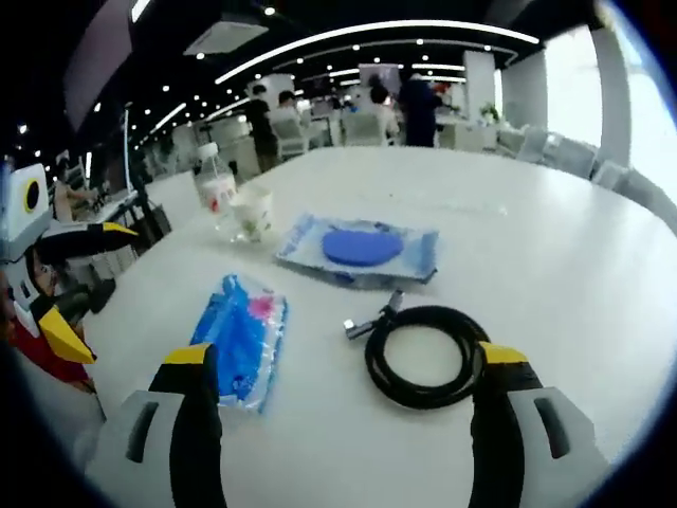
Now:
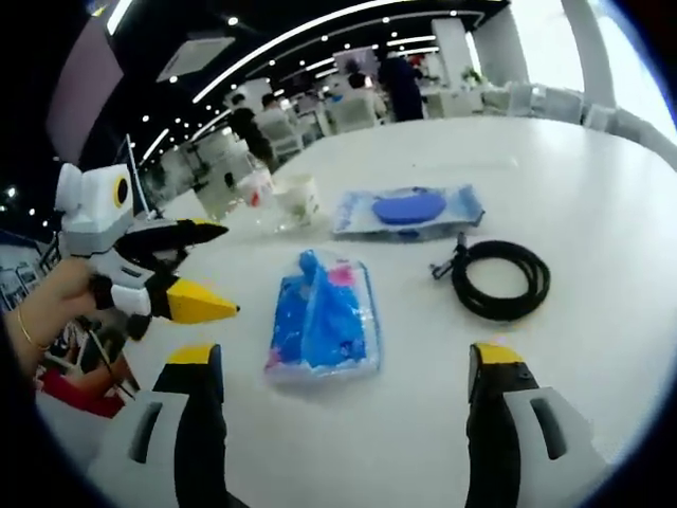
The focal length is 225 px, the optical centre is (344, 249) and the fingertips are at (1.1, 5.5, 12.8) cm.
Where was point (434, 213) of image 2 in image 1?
[382, 258]
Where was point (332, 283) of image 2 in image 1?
[250, 312]
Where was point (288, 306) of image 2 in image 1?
[206, 324]
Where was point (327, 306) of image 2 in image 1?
[234, 336]
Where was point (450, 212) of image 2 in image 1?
[403, 259]
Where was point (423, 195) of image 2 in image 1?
[382, 234]
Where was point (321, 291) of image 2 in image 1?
[232, 320]
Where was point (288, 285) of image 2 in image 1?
[215, 302]
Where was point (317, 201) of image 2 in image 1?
[270, 219]
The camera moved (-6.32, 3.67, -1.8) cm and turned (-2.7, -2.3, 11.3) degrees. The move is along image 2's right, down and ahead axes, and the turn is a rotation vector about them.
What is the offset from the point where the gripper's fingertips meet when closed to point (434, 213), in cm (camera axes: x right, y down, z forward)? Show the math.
Same point in image 1: (382, 258)
Lens distortion: too large to triangulate
Depth ~ 28.0 cm
Right of the camera ~ 12.0 cm
Down from the camera ~ -4.8 cm
Offset = (right, down, depth) - fingertips = (12.0, -4.8, 28.0) - (1.1, 5.5, 12.8) = (10.9, -10.3, 15.2) cm
Between the fingers? no
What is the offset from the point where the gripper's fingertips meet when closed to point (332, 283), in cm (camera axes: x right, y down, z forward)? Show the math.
Same point in image 1: (250, 312)
Lens distortion: too large to triangulate
Depth ~ 24.2 cm
Right of the camera = (x - centre x) * depth / focal length = (332 - 344) * 24.2 / 225 = -1.3 cm
Down from the camera = (y - centre y) * depth / focal length = (283 - 249) * 24.2 / 225 = 3.7 cm
Offset = (right, down, depth) - fingertips = (-1.3, 3.7, 24.2) - (1.1, 5.5, 12.8) = (-2.4, -1.8, 11.4) cm
Between the fingers? no
